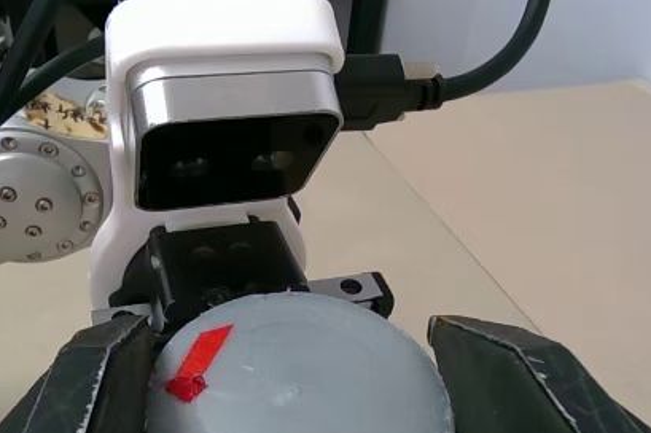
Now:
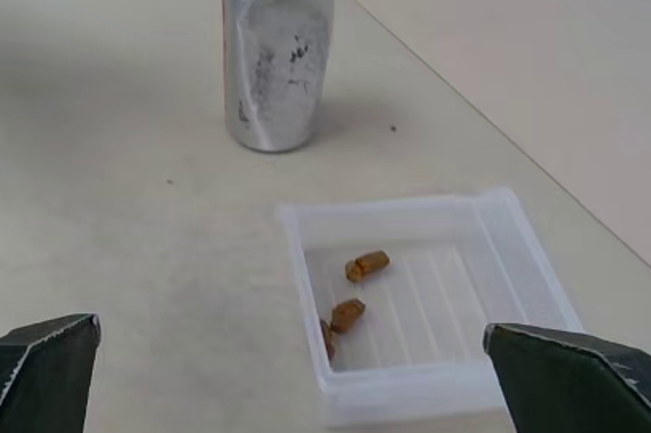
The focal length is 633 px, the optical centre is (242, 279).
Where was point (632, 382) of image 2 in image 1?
on the gripper
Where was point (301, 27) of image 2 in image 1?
hidden
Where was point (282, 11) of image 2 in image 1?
hidden
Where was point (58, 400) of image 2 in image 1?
on the gripper
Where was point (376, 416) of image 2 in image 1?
out of view
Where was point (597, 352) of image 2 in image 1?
on the gripper
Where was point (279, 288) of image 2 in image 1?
out of view
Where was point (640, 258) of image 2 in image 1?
out of view
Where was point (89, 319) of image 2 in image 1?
on the gripper
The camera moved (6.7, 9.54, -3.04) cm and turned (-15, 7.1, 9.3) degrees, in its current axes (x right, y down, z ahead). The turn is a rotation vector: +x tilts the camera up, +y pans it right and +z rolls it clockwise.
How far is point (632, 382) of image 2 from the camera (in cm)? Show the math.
Match in image 1: it moves with the camera, so can't triangulate
Depth by eye ~ 7.0 cm
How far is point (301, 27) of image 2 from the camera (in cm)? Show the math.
Match in image 1: hidden, so can't triangulate
Depth by eye ~ 30.9 cm
